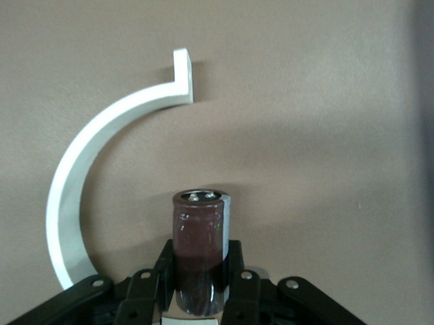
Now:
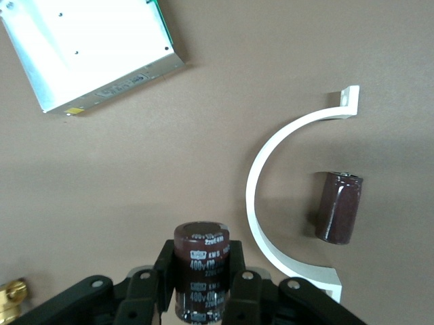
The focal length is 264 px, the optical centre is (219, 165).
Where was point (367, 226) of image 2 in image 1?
[254, 253]
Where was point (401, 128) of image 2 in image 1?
[275, 109]
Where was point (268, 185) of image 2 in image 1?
[102, 215]
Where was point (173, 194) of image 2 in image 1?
out of view
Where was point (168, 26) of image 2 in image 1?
out of view
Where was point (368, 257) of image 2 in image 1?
hidden
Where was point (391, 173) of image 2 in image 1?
[272, 174]
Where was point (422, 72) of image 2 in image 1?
[287, 26]
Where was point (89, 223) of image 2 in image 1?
out of view
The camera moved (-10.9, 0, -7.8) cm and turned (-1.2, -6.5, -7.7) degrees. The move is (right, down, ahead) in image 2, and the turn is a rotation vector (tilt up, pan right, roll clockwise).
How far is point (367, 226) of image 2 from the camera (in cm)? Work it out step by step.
Match in image 1: (254, 253)
Lens distortion: small
Corrected for the turn = (254, 253) rotated by (1.2, 6.5, 7.7) degrees = (273, 254)
Disparity in x = 273 - 367 = -94 px
Pixels from centre = 273 - 219 = 54 px
Depth = (focal length * move right - pixels from centre * move ahead) / disparity = (264 * (-10.9) - 54 * (-7.8)) / (-94) = (-2877.6 - (-421.2)) / (-94) = -2456.4 / (-94) = 26.1 cm
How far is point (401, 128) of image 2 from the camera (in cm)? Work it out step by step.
Match in image 1: (275, 109)
Lens distortion: small
Corrected for the turn = (275, 109) rotated by (1.2, 6.5, 7.7) degrees = (315, 112)
Disparity in x = 315 - 401 = -86 px
Pixels from centre = 315 - 219 = 96 px
Depth = (focal length * move right - pixels from centre * move ahead) / disparity = (264 * (-10.9) - 96 * (-7.8)) / (-86) = (-2877.6 - (-748.8)) / (-86) = -2128.8 / (-86) = 24.8 cm
